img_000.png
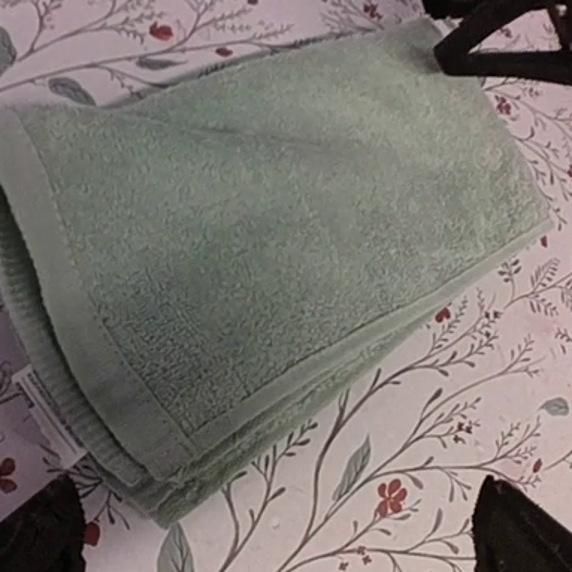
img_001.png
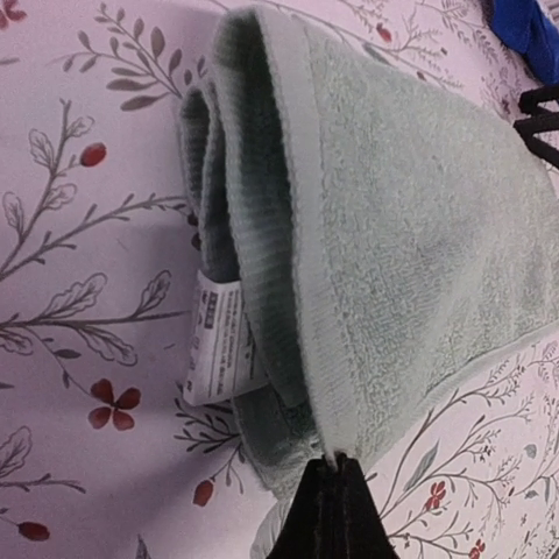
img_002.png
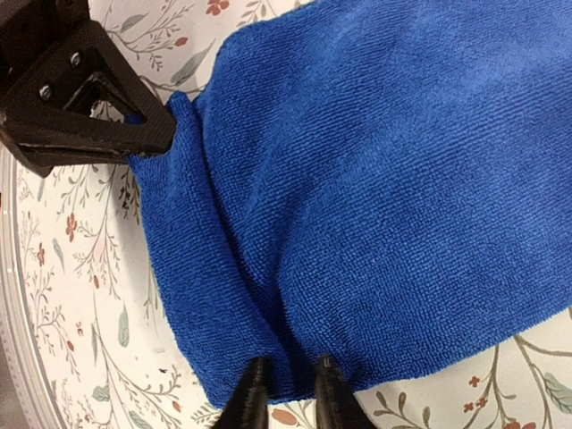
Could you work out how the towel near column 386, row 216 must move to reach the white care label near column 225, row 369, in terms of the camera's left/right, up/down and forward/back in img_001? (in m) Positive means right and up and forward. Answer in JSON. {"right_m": -0.045, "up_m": -0.044, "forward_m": -0.034}
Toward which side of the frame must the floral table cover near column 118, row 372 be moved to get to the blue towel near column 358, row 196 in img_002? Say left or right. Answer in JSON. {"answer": "right"}
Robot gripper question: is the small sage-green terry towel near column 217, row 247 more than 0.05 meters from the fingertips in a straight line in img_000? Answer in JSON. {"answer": true}
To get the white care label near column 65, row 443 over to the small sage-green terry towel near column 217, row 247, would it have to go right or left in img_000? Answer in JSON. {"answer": "right"}
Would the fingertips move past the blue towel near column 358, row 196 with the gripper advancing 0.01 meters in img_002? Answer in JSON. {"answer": false}
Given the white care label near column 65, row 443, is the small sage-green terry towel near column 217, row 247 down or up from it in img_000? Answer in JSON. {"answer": "up"}
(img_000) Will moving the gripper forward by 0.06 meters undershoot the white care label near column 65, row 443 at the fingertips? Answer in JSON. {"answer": false}
